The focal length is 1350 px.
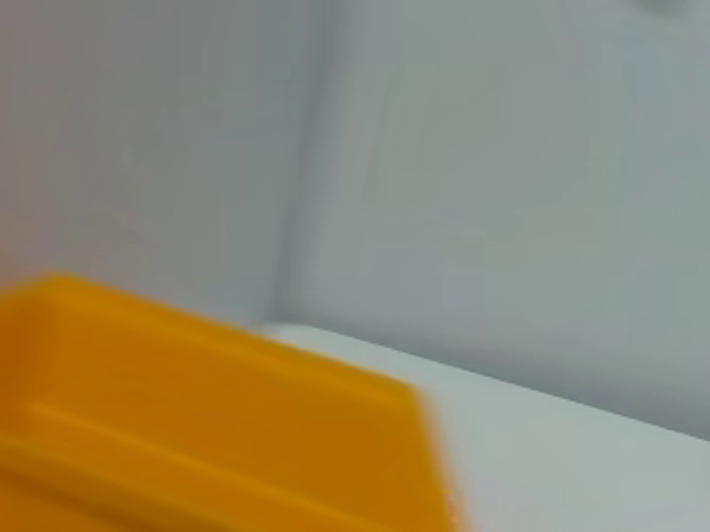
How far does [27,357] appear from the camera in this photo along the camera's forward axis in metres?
0.575

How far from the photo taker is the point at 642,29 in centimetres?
81.5

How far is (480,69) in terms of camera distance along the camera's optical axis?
0.852 meters

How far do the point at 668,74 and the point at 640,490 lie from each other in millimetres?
252

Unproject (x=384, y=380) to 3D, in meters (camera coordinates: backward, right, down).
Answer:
(-0.546, 0.012, 0.046)

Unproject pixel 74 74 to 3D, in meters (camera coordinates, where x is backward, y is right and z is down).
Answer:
(-0.568, -0.117, -0.080)

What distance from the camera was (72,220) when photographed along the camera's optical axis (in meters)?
0.604

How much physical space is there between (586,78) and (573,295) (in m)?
0.143

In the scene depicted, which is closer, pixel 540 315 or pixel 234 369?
pixel 234 369

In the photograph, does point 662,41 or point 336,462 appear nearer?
point 336,462

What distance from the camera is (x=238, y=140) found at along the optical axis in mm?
738

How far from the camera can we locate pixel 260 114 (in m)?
0.755

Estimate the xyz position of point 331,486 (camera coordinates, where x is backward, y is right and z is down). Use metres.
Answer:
(-0.563, -0.009, 0.090)

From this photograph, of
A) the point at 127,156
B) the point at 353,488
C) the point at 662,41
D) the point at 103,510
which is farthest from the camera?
the point at 662,41

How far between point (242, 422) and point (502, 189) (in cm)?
34.7

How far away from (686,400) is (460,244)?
17.7 cm

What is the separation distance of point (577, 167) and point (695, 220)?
80mm

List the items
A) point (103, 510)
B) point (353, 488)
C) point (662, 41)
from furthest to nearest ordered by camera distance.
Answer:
point (662, 41) > point (353, 488) > point (103, 510)

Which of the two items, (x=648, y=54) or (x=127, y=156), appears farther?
(x=648, y=54)

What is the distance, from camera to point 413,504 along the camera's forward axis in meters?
0.550

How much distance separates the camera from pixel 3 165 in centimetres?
54.4

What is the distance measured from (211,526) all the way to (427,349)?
1.613 ft

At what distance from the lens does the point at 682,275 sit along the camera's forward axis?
85.0 centimetres
